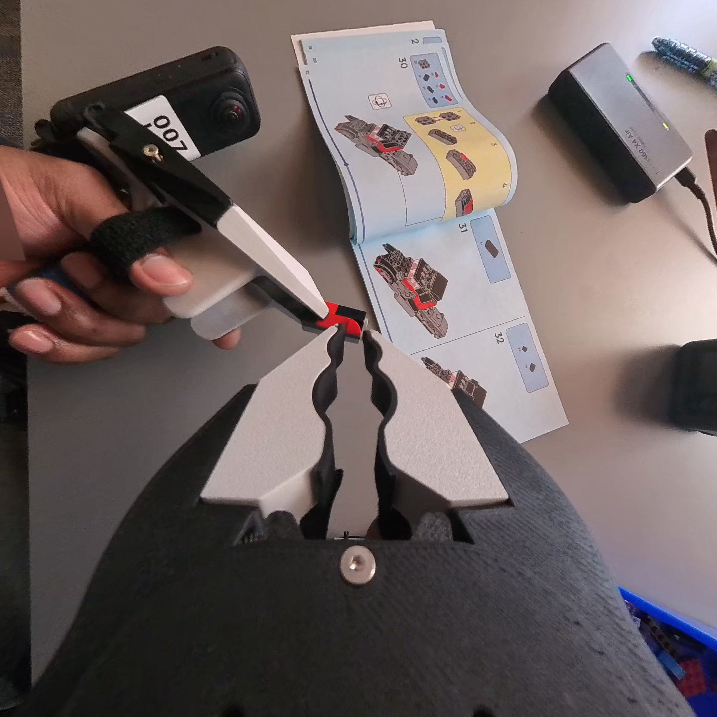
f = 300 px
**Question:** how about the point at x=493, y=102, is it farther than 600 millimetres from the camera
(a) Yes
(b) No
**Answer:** b

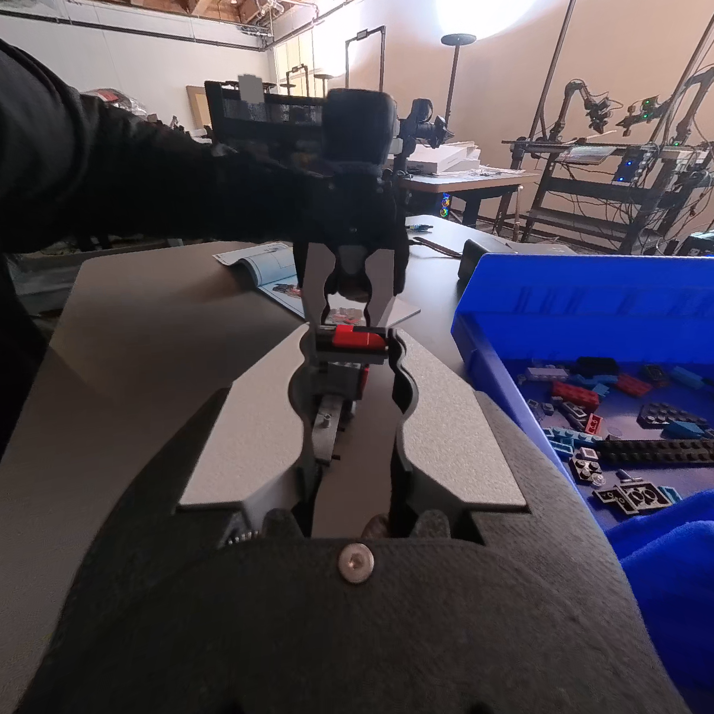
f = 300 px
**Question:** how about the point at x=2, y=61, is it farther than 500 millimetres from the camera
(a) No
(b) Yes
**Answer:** a

